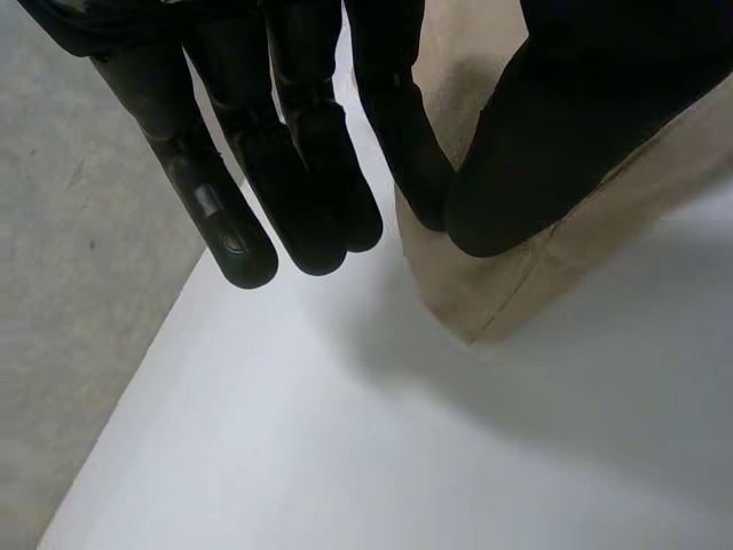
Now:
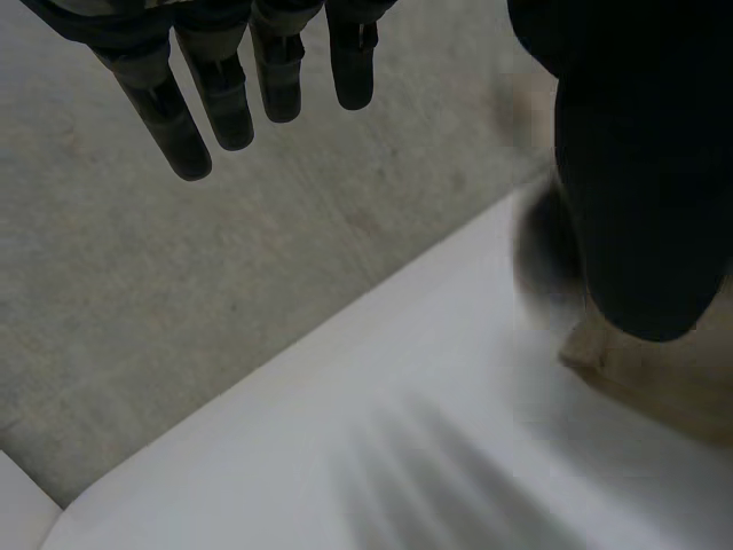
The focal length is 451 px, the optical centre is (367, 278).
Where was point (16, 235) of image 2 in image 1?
out of view
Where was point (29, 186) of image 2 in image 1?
out of view
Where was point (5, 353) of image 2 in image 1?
out of view
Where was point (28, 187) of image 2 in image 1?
out of view
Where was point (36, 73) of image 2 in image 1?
out of view
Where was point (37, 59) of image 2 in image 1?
out of view
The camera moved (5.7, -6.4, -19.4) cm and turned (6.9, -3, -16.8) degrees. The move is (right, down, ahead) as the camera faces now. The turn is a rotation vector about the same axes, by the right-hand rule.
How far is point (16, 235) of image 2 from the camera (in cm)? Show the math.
Same point in image 1: out of view, so can't triangulate
Depth by eye ≈ 57.9 cm
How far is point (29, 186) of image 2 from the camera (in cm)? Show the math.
Same point in image 1: out of view, so can't triangulate
Depth by eye ≈ 57.6 cm
